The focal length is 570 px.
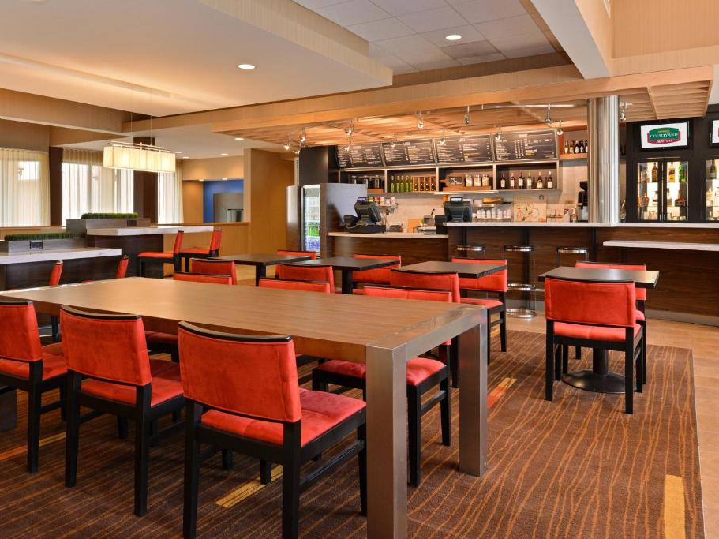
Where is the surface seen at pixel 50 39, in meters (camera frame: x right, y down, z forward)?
(-2.91, -2.16, 5.30)

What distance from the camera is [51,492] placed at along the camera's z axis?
2.43m

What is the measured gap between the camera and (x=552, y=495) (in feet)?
8.09

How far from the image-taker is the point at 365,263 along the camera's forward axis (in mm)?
5260

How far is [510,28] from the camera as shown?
6.43 meters

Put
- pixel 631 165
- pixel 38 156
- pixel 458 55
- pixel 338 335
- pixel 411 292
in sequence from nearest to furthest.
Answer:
pixel 338 335
pixel 411 292
pixel 458 55
pixel 631 165
pixel 38 156

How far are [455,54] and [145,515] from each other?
6730mm

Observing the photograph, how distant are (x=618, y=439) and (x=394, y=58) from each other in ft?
19.3

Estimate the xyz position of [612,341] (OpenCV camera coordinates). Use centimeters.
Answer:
(156, 44, 355)

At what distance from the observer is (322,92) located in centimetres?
766

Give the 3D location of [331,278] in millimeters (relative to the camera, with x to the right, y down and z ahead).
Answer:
(-243, 81, 4855)

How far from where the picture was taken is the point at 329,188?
9.47m

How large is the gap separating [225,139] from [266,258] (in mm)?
6507

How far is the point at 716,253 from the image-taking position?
20.4 ft

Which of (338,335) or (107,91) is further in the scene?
(107,91)

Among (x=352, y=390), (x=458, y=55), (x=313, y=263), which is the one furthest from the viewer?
(x=458, y=55)

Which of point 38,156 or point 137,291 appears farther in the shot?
point 38,156

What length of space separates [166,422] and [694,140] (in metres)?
8.84

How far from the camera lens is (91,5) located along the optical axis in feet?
14.5

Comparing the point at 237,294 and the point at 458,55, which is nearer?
the point at 237,294

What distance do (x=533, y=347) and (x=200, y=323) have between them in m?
3.77

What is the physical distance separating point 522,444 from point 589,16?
395 cm

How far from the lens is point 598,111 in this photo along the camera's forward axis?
23.5 ft
